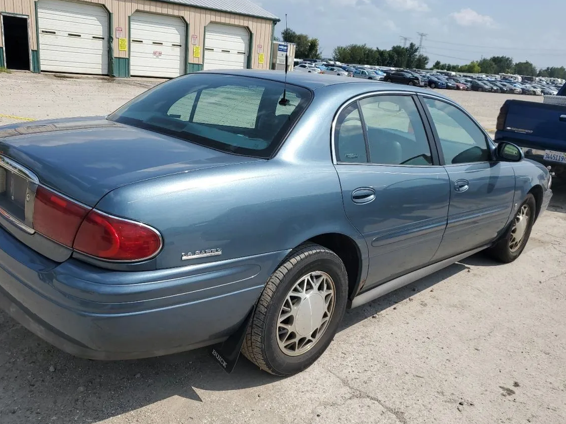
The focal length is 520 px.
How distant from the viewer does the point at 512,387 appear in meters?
3.10

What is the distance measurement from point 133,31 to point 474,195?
77.7 ft

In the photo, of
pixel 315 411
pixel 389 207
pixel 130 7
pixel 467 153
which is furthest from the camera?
pixel 130 7

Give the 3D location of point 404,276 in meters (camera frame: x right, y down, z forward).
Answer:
(0.86, 0.45, 3.69)

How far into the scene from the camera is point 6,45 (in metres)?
23.7

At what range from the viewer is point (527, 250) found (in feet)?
18.6

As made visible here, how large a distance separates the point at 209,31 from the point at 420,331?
2592 centimetres

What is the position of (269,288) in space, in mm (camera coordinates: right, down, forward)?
(-66, 386, 2614)

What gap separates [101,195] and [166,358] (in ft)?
4.20

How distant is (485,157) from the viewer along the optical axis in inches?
170

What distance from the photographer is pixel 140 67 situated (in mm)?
24993

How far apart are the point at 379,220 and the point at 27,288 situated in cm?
194

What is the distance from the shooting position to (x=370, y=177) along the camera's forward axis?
3.09 m

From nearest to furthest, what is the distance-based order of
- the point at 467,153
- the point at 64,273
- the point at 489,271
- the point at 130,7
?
the point at 64,273
the point at 467,153
the point at 489,271
the point at 130,7

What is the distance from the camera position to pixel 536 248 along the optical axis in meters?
5.75

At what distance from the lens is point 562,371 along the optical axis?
11.0ft

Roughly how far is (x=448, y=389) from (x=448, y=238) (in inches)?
49.0

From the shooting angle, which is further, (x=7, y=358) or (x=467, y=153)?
(x=467, y=153)

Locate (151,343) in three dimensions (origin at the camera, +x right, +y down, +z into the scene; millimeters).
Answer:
(-575, 575, 2266)

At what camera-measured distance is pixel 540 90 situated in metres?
62.2

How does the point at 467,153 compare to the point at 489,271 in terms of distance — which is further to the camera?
the point at 489,271

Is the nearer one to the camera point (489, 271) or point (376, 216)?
point (376, 216)

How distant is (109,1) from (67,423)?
24.1 m
